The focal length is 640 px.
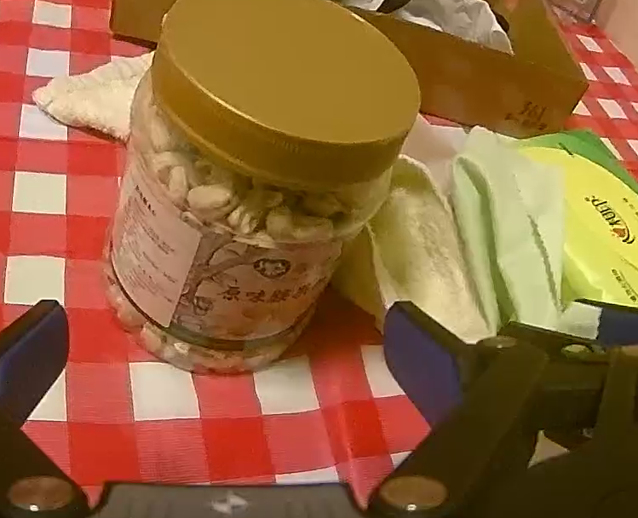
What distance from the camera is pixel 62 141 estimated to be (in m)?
0.319

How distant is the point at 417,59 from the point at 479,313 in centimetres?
18.8

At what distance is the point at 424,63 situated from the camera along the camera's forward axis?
40.2 cm

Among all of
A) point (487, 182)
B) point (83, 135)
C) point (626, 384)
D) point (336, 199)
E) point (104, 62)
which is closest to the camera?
point (626, 384)

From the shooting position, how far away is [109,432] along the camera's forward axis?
0.238 meters

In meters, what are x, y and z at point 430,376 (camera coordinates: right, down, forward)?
(0.022, 0.023, 0.121)

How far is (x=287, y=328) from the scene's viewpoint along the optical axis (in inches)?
10.40

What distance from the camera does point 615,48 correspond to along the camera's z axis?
0.637 metres

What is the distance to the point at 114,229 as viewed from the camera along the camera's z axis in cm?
25.5

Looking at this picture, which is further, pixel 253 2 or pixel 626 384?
pixel 253 2

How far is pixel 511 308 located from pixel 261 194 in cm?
15.1

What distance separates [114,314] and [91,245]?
39 millimetres

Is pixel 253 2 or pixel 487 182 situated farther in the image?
pixel 487 182

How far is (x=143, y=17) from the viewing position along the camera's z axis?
375mm

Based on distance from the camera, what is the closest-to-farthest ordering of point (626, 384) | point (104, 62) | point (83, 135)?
point (626, 384) → point (83, 135) → point (104, 62)

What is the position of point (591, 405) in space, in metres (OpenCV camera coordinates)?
(0.044, 0.024, 0.093)

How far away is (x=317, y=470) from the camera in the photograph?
0.259 meters

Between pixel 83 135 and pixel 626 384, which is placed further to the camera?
pixel 83 135

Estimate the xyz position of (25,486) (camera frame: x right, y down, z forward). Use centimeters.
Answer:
(-3.1, 2.6, 6.2)

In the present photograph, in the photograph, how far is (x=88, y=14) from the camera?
39.3 centimetres

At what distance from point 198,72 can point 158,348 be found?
13.0cm

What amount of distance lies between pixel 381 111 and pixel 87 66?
0.240 m

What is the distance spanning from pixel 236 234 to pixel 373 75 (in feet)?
0.237
